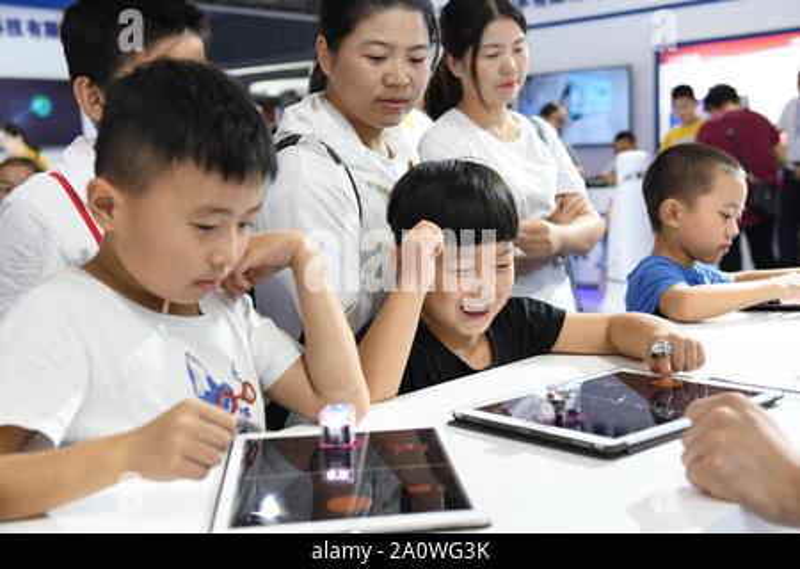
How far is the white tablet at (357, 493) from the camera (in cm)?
84.8
